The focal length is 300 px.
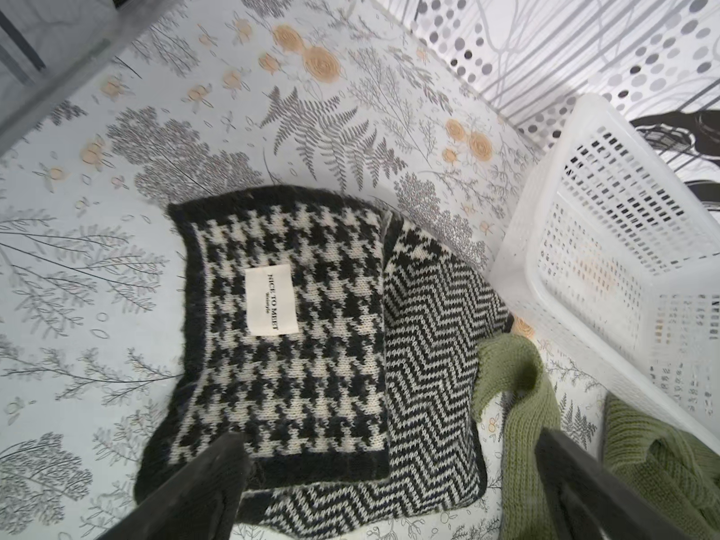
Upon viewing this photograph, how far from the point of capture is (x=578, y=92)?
37.3cm

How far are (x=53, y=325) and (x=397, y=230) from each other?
0.849 ft

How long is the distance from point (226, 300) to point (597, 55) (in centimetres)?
46.8

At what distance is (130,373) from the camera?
0.241 metres

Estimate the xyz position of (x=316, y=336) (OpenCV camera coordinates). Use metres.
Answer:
(-0.031, 0.046, 0.227)

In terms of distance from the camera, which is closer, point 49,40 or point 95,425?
point 95,425

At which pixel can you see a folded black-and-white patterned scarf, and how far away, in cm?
(322,374), 22.1 cm

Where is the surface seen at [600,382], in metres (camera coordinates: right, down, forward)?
(0.314, 0.138, 0.368)

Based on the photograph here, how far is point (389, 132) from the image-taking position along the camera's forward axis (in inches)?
14.06

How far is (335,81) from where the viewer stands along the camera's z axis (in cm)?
34.8

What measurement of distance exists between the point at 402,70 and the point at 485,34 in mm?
113

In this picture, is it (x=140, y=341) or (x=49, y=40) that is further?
(x=49, y=40)

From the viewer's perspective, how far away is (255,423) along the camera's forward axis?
211 mm

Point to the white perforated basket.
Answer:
[510,262]

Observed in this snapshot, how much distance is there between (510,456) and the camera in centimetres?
31.7

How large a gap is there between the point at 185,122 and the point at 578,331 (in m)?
0.389

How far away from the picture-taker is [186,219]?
0.247 metres

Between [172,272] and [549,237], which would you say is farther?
[549,237]

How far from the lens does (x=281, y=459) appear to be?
20.3cm
